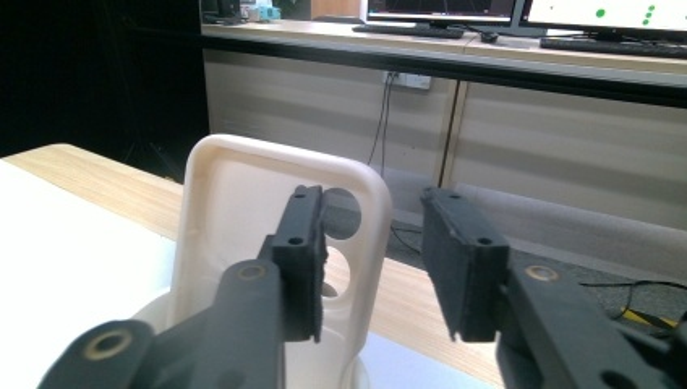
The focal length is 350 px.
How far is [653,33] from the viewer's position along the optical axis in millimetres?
1132

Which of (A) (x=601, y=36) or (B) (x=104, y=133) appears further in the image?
(B) (x=104, y=133)

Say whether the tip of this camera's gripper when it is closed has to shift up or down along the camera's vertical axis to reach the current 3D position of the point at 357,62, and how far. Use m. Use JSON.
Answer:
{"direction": "up", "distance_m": 0.351}

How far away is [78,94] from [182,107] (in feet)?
1.272

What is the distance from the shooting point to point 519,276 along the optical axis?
0.067 meters

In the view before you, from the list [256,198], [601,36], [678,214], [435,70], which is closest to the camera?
[256,198]

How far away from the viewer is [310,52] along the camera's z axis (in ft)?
3.172

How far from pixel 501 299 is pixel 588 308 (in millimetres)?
18

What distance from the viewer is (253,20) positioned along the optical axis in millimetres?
1661

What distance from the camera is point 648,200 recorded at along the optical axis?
1095mm

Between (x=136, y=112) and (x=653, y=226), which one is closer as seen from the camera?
(x=653, y=226)

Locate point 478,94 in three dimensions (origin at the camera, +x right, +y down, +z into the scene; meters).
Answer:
(0.453, -0.330, 1.171)

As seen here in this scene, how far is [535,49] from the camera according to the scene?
3.530ft

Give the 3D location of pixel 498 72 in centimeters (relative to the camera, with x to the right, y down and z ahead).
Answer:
(35.1, -27.4, 79.2)

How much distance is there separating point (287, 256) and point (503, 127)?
126.1cm

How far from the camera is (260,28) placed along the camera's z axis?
137.1 centimetres

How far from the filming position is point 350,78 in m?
1.325

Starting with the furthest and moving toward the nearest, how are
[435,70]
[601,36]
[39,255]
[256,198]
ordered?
[601,36] > [435,70] > [39,255] > [256,198]

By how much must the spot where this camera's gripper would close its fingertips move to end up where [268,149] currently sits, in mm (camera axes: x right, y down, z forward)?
(-36, -22, 15)

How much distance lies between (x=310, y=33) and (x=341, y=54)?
1.370 feet

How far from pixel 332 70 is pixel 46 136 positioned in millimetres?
1077

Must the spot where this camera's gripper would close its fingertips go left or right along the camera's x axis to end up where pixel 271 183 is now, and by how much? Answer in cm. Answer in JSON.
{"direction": "left", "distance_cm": 3.5}

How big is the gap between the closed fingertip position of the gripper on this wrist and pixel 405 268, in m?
0.232

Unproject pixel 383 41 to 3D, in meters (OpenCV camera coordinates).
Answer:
(0.135, -0.510, 1.178)

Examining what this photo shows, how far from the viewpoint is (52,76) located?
1.231m

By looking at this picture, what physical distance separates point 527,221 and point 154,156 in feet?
5.054

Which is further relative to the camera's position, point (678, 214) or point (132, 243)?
point (678, 214)
